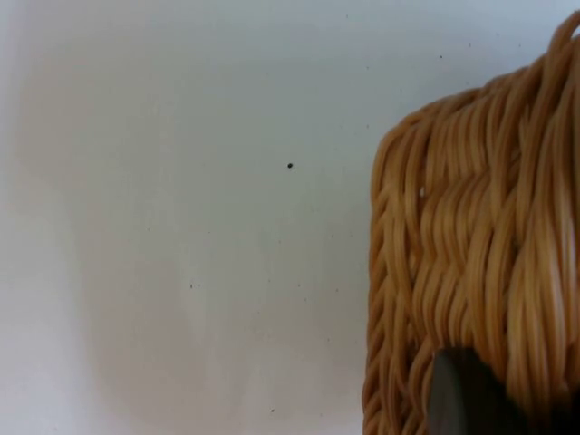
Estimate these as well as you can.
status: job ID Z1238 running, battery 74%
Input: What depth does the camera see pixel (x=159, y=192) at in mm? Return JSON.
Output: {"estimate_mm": 234}
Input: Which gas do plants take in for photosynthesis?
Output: carbon dioxide
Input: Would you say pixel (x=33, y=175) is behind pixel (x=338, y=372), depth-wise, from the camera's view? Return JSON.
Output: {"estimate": false}
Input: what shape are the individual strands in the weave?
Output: They're thin, rounded and bent into curves.
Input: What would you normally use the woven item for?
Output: holding or carrying things
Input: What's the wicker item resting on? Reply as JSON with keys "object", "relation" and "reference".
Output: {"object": "wicker item", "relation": "on", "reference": "white surface"}
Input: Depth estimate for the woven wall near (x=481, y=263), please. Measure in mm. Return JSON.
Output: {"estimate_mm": 108}
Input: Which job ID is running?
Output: Z1238
